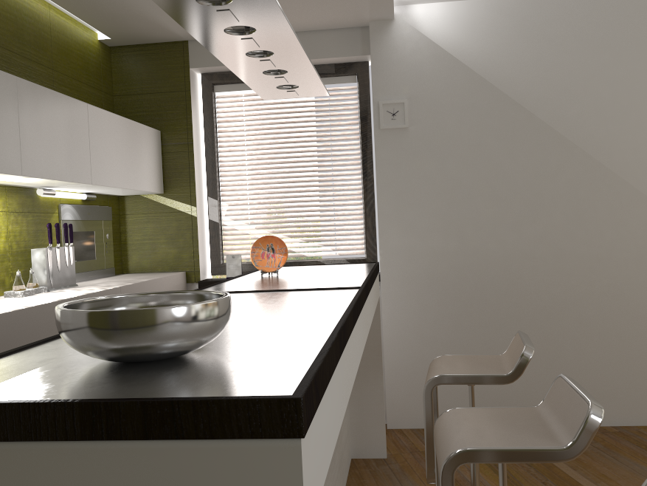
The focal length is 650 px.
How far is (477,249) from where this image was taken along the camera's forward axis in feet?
13.8

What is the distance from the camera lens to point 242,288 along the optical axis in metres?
2.53

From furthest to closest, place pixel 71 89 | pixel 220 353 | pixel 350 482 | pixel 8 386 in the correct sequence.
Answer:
pixel 71 89
pixel 350 482
pixel 220 353
pixel 8 386

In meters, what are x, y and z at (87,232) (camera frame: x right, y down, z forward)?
(-1.47, -0.07, 4.10)

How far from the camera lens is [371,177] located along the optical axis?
454cm

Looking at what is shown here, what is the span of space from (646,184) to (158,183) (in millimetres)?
3165

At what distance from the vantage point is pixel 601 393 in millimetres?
4143

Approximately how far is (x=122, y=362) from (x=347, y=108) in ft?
12.0

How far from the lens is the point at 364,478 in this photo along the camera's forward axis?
3498 millimetres

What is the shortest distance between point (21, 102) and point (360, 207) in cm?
237

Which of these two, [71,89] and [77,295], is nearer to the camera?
[77,295]

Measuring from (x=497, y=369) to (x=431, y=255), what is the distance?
165cm

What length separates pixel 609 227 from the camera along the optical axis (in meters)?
4.11

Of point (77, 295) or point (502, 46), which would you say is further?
point (502, 46)

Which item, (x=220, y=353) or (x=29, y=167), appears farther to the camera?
(x=29, y=167)

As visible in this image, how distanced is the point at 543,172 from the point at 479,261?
2.27 feet

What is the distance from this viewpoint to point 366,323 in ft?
7.79

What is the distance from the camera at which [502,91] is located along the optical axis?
416 centimetres

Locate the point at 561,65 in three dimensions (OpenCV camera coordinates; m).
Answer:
(1.50, -1.12, 4.11)

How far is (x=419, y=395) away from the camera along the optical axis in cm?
428

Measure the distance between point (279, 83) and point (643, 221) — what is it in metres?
2.59

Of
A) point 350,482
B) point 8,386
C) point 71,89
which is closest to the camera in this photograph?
point 8,386

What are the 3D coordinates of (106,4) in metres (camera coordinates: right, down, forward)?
(-1.23, -1.35, 3.73)
